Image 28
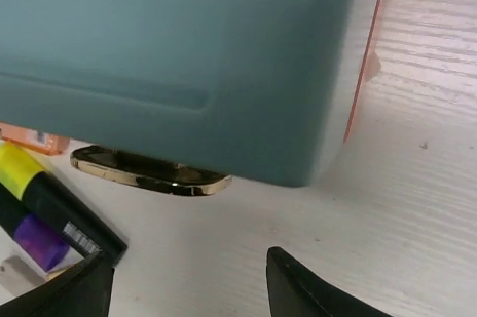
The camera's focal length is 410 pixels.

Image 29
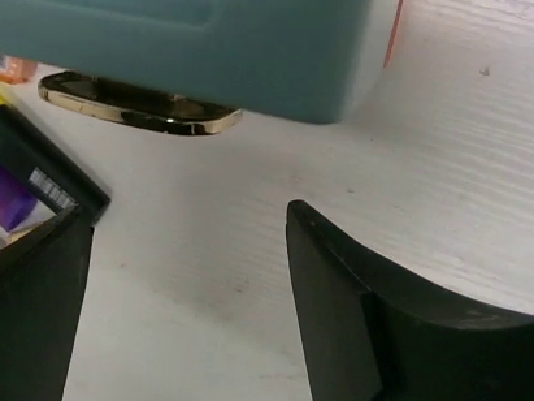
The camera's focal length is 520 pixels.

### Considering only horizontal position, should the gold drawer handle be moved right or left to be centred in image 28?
right

